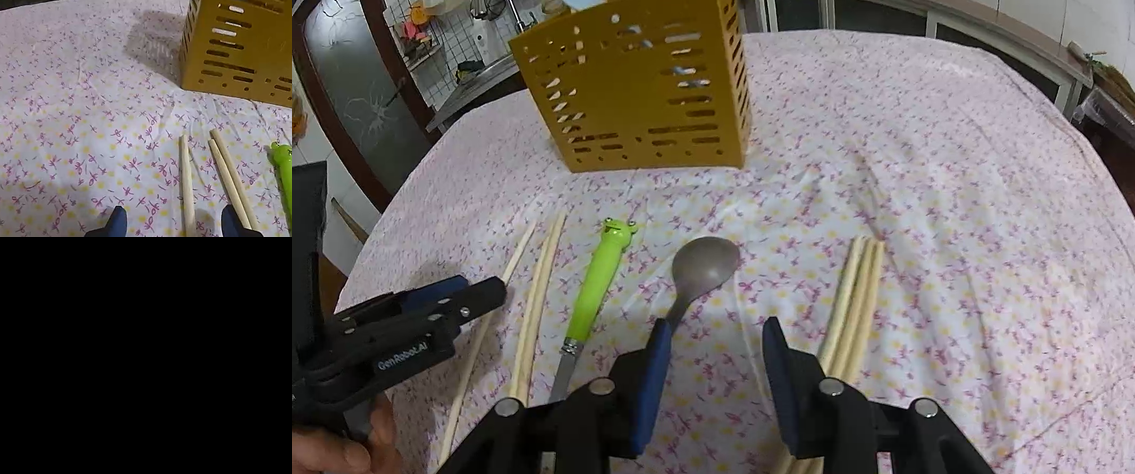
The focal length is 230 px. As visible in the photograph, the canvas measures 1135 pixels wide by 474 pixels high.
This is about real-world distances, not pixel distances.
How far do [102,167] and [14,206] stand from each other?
0.067 metres

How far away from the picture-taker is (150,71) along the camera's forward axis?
8.75 inches

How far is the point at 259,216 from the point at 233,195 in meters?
0.024

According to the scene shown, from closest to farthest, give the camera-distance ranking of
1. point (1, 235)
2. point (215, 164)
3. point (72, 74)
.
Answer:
1. point (1, 235)
2. point (215, 164)
3. point (72, 74)

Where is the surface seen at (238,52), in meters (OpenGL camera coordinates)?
(0.076, 0.059, -0.176)

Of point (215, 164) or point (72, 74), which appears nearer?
point (215, 164)

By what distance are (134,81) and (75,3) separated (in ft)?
0.893

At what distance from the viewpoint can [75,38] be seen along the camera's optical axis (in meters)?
0.263

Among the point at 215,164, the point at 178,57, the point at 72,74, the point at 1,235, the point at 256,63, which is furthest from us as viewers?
the point at 178,57

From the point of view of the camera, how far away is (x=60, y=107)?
18.2cm

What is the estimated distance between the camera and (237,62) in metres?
0.184

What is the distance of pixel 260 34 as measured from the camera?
16.1cm

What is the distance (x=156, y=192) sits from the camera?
0.136 meters

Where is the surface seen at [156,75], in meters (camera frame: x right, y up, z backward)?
(0.009, 0.041, -0.217)

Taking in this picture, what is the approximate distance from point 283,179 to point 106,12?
32.8cm

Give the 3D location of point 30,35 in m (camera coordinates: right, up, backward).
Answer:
(-0.162, 0.120, -0.273)

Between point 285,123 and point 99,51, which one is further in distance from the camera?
point 99,51

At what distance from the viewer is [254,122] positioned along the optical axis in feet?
0.603

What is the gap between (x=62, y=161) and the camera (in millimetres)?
148

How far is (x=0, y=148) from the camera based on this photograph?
15.1 centimetres

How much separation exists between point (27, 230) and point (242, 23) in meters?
0.210

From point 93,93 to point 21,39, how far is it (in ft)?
0.575

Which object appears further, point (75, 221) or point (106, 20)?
point (106, 20)
